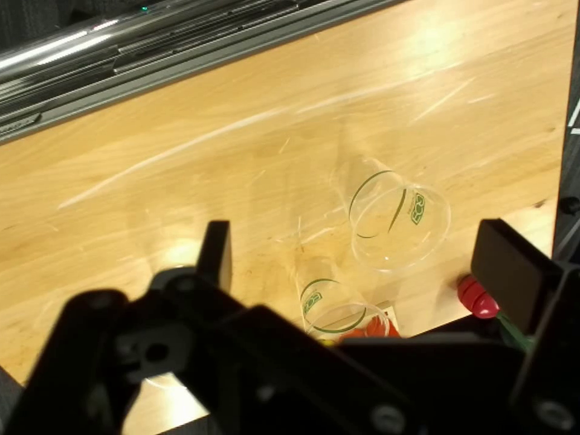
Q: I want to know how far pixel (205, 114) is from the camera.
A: around 424 mm
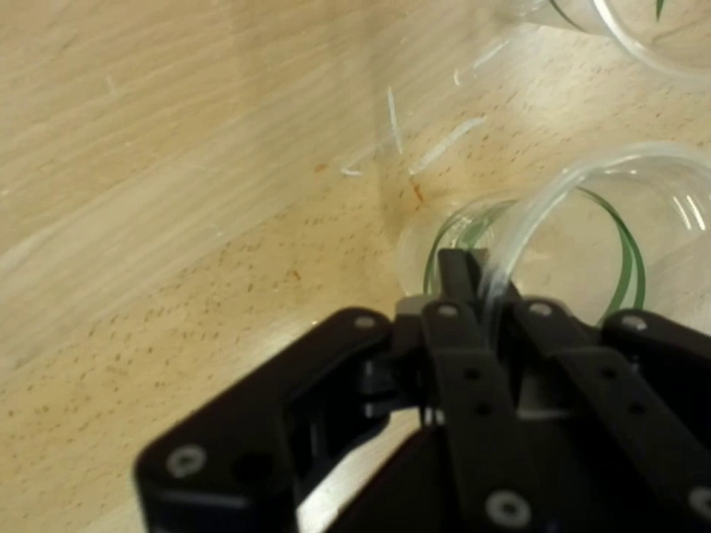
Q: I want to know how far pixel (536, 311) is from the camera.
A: around 127 mm
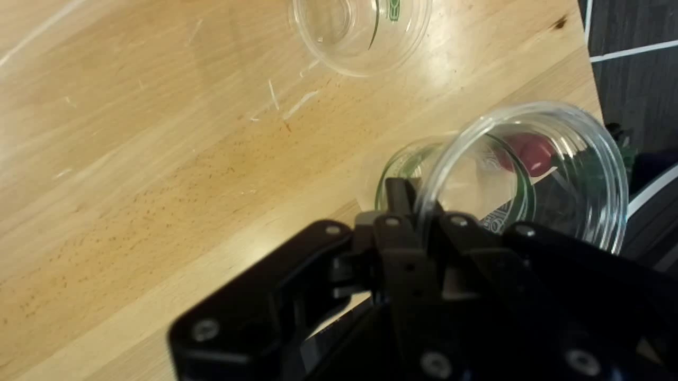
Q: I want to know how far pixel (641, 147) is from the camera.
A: around 1792 mm
